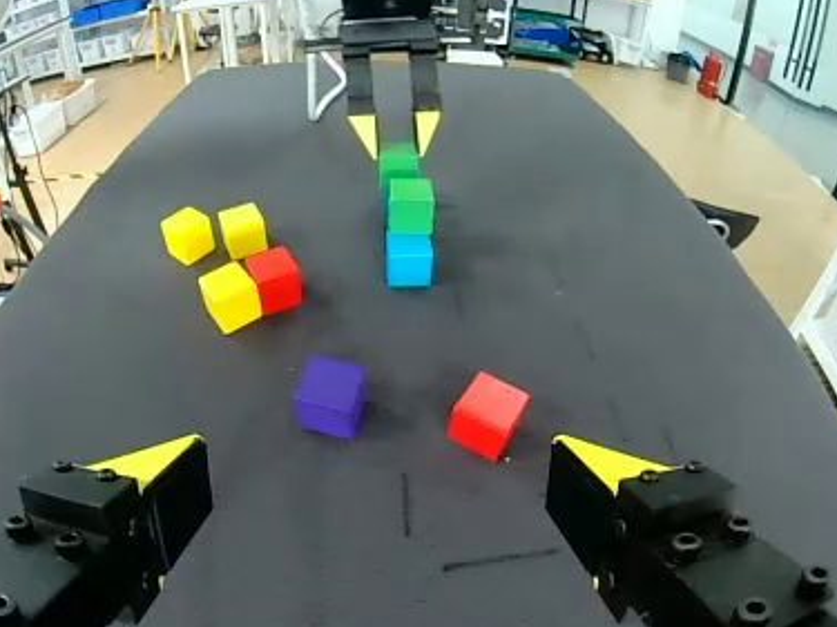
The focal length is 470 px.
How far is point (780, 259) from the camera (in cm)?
166.7
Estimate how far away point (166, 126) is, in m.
0.57
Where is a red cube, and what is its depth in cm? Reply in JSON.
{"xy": [487, 416], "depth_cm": 22.0}
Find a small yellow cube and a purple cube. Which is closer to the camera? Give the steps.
Small yellow cube: at (186, 228), depth: about 33.8 cm
Purple cube: at (329, 400), depth: about 22.7 cm
Comparison: 22.7 < 33.8
Closer: purple cube
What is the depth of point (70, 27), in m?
3.34
